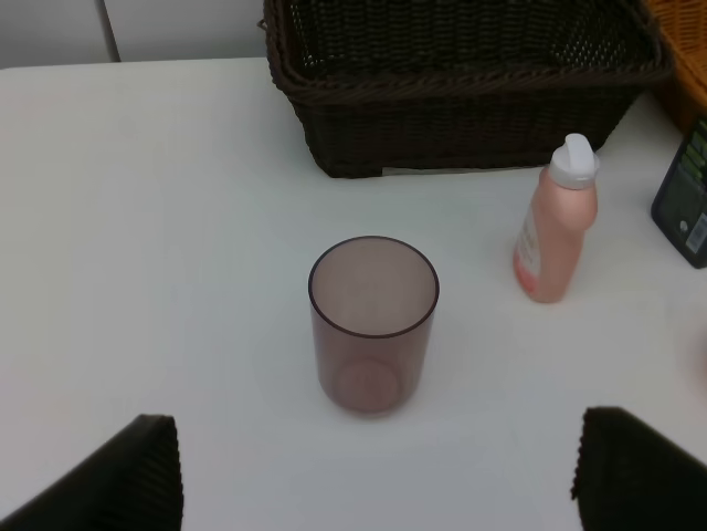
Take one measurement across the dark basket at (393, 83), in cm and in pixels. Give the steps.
Actual span ≈ 26.1 cm
Edges: (281, 88), (643, 88)
Apparent span = 643 − 281 = 362 px
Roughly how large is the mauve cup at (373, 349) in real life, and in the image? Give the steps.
Actual span ≈ 10.5 cm
Edges: (373, 237), (373, 413)
Apparent span = 413 − 237 = 176 px
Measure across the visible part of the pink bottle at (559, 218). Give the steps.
Actual span ≈ 4.0 cm
Edges: (531, 208), (588, 228)
Apparent span = √((588 − 531)² + (228 − 208)²) = 60 px
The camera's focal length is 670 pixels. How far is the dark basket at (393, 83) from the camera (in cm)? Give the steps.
Depth = focal length × actual span / apparent span = 670 × 26.1 / 362 = 48.3 cm
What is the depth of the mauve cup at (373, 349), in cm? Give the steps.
Depth = focal length × actual span / apparent span = 670 × 10.5 / 176 = 40.0 cm
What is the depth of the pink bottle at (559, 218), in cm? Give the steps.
Depth = focal length × actual span / apparent span = 670 × 4.0 / 60 = 44.7 cm
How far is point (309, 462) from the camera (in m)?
0.392
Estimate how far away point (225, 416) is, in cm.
41.0
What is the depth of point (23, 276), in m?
0.477
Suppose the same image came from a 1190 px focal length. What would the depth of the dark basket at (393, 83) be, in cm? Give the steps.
Depth = focal length × actual span / apparent span = 1190 × 26.1 / 362 = 85.8 cm
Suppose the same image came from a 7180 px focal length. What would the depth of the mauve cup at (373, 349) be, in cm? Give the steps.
Depth = focal length × actual span / apparent span = 7180 × 10.5 / 176 = 428.4 cm
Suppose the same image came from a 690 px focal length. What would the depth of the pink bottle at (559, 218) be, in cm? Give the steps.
Depth = focal length × actual span / apparent span = 690 × 4.0 / 60 = 46.0 cm
